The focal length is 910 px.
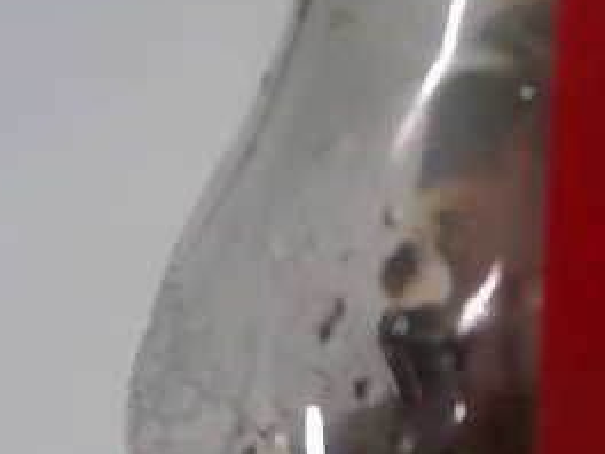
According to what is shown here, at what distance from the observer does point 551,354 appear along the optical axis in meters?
0.130

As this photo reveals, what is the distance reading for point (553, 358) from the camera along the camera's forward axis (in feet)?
0.422

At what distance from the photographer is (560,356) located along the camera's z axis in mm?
129

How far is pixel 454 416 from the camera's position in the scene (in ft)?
0.373
